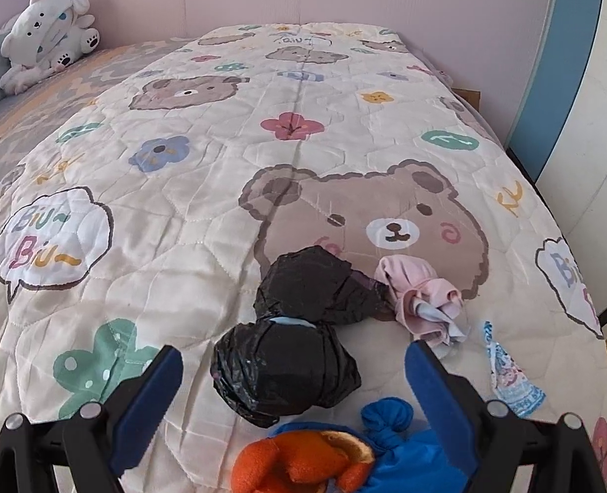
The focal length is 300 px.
1. Which one is more in the foreground, the knotted blue bag at (397, 468) or the blue-and-white wrapper at (507, 376)?
knotted blue bag
2. what depth is the tied black bag at (288, 374) at
(Unit: inches) Roughly is fine. Digits only.
5
3. Depth to the bear-print quilt at (204, 245), please. (Unit: inches) Roughly is fine. Digits only.
9
